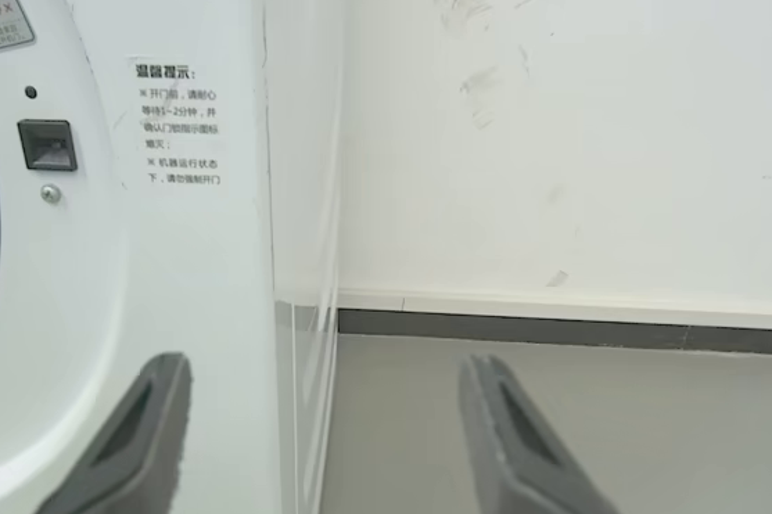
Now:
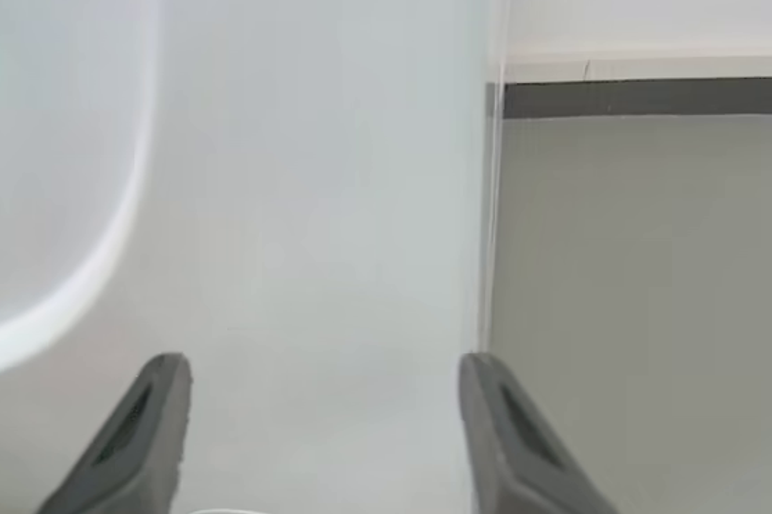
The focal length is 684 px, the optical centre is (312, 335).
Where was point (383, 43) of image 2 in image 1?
[232, 347]
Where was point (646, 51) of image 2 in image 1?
[445, 295]
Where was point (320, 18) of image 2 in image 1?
[203, 335]
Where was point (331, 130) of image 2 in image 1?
[206, 382]
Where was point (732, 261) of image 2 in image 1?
hidden
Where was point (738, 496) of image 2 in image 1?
out of view
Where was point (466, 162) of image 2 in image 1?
[273, 401]
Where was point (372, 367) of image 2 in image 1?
out of view
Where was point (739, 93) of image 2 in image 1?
[512, 329]
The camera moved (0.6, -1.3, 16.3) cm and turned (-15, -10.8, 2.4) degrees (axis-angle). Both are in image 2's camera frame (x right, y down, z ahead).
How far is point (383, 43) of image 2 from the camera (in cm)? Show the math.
Match in image 1: (232, 347)
Lens distortion: small
Corrected for the turn = (232, 347) rotated by (15, 10.8, -2.4) degrees = (358, 165)
Disparity in y = 165 - 43 = 122 px
Pixels from centre = 165 - 335 = -170 px
Depth = (focal length * move down - pixels from centre * move ahead) / disparity = (684 * (-1.3) - (-170) * 16.3) / 122 = (-889.2 - (-2771)) / 122 = 1881.8 / 122 = 15.4 cm
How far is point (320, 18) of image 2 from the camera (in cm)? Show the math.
Match in image 1: (203, 335)
Lens distortion: small
Corrected for the turn = (203, 335) rotated by (15, 10.8, -2.4) degrees = (328, 154)
Disparity in y = 154 - 18 = 136 px
Pixels from centre = 154 - 335 = -181 px
Depth = (focal length * move down - pixels from centre * move ahead) / disparity = (684 * (-1.3) - (-181) * 16.3) / 136 = (-889.2 - (-2950.3)) / 136 = 2061.1 / 136 = 15.2 cm
